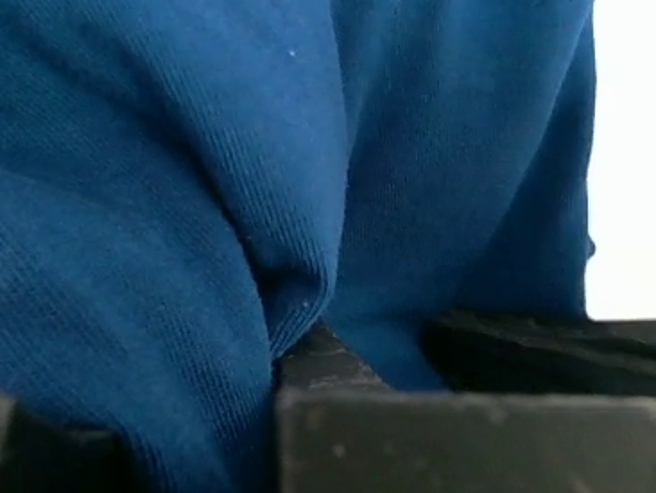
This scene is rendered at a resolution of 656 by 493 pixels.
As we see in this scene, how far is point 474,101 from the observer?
161 mm

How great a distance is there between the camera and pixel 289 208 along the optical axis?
9.3 cm

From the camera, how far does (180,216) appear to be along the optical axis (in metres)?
0.088

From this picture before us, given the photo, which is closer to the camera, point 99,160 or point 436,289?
point 99,160

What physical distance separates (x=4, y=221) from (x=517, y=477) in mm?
64

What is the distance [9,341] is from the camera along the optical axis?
72 millimetres

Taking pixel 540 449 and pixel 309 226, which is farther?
pixel 309 226

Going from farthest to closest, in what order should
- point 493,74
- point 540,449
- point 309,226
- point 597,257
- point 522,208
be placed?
1. point 597,257
2. point 522,208
3. point 493,74
4. point 309,226
5. point 540,449

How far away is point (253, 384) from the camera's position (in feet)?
0.271

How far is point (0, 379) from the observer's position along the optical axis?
0.235 ft

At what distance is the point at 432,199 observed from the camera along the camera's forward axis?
166mm

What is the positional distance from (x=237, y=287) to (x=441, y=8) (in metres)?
0.093

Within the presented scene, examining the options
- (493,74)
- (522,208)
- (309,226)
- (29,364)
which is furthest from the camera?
(522,208)

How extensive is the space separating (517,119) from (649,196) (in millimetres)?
127

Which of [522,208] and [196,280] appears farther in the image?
[522,208]

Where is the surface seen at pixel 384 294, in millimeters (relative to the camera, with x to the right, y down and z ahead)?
(13, 11, 173)

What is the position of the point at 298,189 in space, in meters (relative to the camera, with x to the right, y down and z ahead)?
(-0.004, -0.008, 0.094)

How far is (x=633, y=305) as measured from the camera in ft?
0.899

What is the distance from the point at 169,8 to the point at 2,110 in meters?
0.026

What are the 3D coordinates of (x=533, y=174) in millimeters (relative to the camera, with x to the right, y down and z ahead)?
(51, -18, 182)

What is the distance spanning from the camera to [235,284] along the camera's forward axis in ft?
0.292

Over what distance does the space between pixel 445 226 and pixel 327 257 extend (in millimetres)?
77
